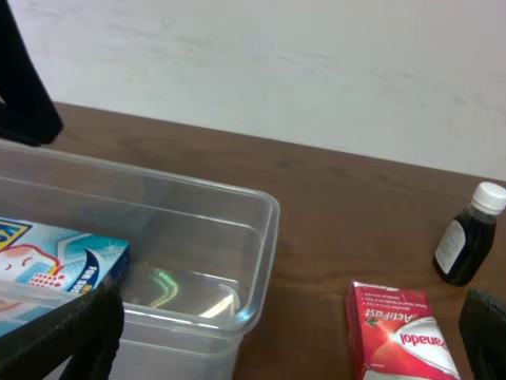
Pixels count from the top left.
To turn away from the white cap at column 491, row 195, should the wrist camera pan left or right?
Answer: Left.
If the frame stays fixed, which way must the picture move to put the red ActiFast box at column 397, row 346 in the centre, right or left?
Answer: Left.
